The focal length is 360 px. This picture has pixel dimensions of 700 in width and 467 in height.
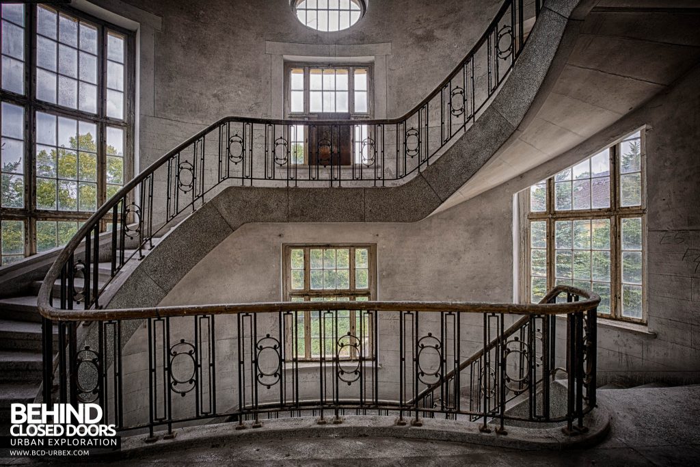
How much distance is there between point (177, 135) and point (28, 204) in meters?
1.98

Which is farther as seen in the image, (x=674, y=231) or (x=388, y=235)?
(x=388, y=235)

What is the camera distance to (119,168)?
16.6 ft

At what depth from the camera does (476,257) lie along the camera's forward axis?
5.51m

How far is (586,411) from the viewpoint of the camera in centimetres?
236

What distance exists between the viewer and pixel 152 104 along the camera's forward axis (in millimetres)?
5129

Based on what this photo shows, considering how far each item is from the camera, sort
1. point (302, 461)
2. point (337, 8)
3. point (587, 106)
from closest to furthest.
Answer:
point (302, 461) → point (587, 106) → point (337, 8)

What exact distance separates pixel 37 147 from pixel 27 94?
607mm

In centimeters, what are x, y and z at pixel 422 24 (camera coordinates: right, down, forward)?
(113, -328, 563)

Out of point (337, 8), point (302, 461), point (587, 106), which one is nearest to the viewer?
point (302, 461)

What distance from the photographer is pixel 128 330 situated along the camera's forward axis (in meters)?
3.41

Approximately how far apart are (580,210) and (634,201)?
2.11 feet

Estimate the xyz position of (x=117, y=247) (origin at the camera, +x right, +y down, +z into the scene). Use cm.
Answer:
(-300, 19, 465)

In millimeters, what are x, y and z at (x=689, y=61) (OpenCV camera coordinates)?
(3260, -1648, 3453)

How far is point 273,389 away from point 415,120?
452 cm

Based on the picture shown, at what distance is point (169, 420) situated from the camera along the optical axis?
215 centimetres

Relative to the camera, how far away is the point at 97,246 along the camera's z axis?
2.89 m

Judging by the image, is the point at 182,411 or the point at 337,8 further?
the point at 337,8

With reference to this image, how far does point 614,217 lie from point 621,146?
0.90 meters

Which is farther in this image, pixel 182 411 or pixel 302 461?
pixel 182 411

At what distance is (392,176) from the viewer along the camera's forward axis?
5629mm

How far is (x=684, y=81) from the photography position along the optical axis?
3.67 m

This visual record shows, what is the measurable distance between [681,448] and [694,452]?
54 mm
